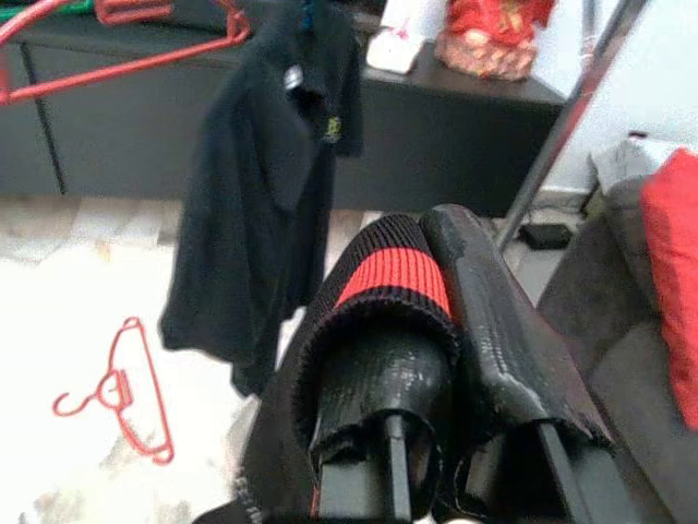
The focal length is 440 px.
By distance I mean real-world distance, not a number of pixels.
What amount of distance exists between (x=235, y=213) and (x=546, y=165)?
1.593ft

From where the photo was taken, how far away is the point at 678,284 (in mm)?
591

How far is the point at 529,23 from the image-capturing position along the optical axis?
1068 mm

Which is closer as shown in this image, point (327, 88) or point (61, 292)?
point (327, 88)

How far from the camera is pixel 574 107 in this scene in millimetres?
613

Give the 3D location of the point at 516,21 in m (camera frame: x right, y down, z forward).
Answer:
(0.391, -0.545, 1.042)

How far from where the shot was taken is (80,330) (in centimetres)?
92.8

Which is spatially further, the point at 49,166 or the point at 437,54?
the point at 437,54

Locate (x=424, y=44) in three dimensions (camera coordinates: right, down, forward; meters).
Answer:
(0.197, -0.552, 1.169)

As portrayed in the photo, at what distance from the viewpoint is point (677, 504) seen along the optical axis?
0.62 m

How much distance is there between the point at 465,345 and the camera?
6.0 cm

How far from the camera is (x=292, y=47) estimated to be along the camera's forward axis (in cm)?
43.2

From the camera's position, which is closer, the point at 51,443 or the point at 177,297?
the point at 177,297

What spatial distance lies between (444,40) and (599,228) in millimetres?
577

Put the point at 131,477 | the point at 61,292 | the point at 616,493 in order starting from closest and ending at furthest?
the point at 616,493, the point at 131,477, the point at 61,292

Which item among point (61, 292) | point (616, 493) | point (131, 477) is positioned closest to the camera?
point (616, 493)

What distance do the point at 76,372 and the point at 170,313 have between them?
0.52 m

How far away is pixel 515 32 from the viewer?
1043mm

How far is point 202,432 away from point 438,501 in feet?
2.78

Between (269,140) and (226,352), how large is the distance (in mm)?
256

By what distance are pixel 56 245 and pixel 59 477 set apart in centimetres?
59.5

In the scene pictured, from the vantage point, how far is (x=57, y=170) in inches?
34.85

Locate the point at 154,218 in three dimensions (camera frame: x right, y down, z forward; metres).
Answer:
(-0.545, -0.098, 1.236)
